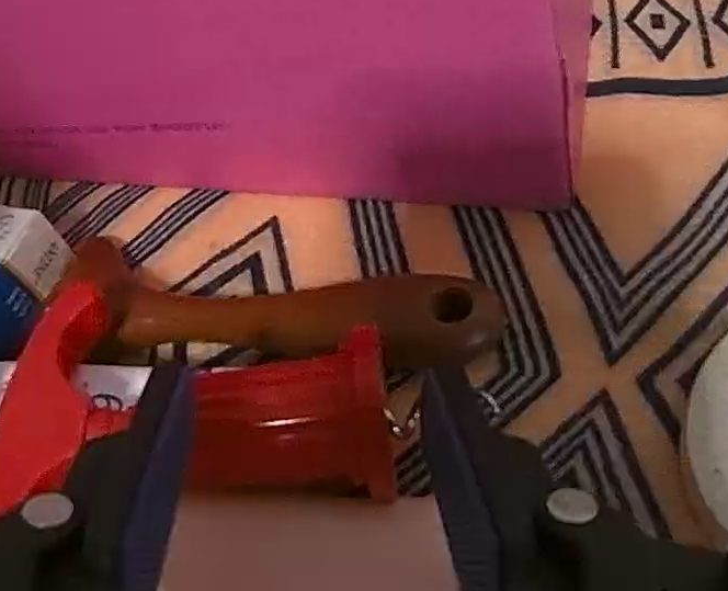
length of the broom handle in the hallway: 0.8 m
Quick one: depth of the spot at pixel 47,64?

About 180 mm from the camera.

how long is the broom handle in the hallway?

0.8 m

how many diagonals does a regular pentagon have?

five

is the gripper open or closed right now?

the gripper is open.

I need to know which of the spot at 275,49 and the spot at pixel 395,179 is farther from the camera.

The spot at pixel 395,179 is the farther one.

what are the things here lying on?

an orange patterned cloth

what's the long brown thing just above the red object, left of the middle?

a brown handle with a hole near its end

